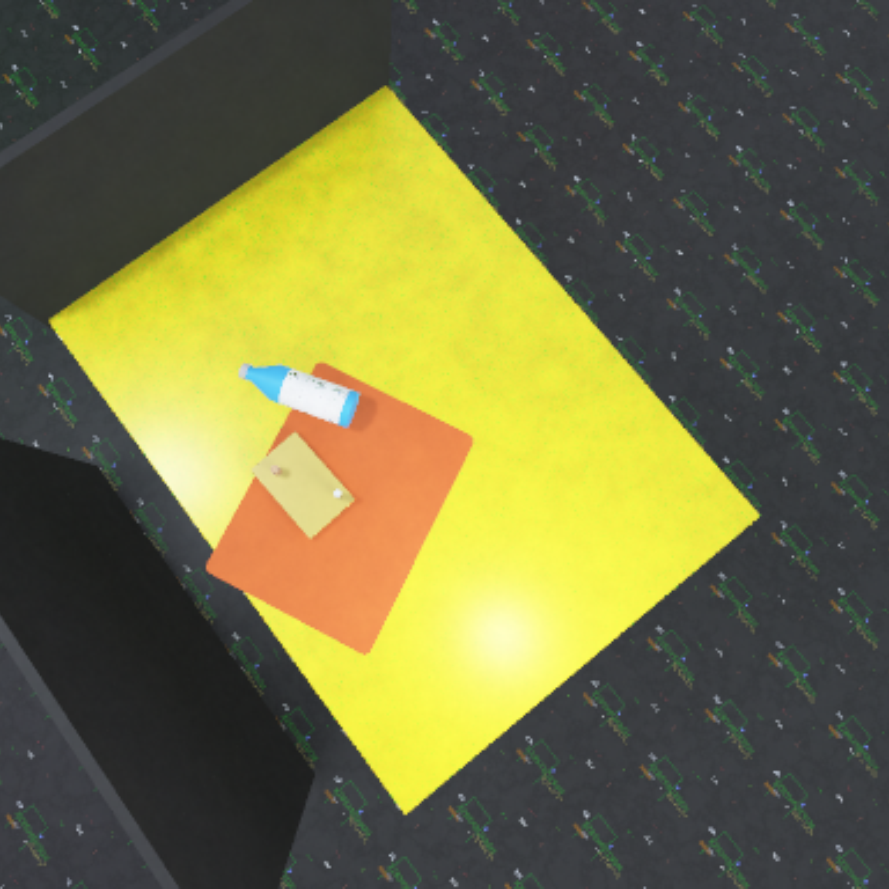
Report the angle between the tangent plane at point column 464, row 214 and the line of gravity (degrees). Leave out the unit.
90

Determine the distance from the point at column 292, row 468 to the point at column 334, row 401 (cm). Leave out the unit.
14.7

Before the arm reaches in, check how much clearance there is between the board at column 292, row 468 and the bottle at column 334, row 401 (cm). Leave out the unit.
3.8

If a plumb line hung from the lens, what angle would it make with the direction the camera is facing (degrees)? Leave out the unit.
11

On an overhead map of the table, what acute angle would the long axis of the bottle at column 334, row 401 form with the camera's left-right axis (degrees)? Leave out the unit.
19

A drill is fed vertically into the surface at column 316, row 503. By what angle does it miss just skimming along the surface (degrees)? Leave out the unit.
90

